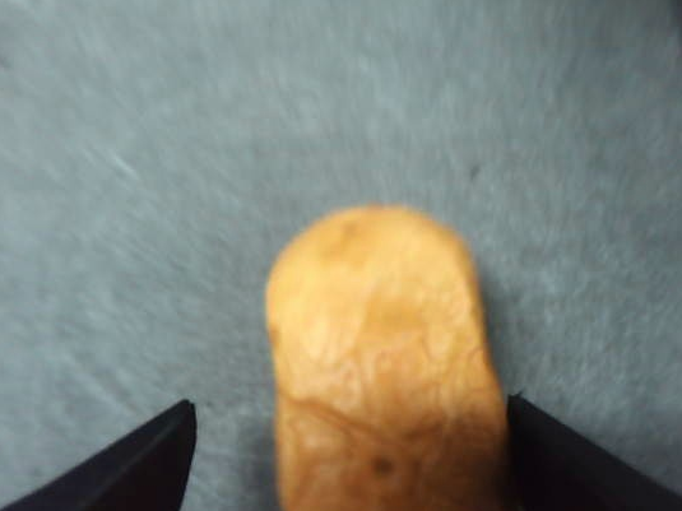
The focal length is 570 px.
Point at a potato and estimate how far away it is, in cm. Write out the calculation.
Position in the image: (385, 410)
Endpoints: (276, 408), (501, 392)
Size in the image = √((501 − 276)² + (408 − 392)²) = 226 px
Real size ≈ 4.1 cm
Depth = focal length × real size ÷ size in the image = 570 × 4.1 ÷ 226 = 10.3 cm
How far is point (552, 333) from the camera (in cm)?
16.2
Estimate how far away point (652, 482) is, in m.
0.086
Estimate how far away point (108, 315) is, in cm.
15.5
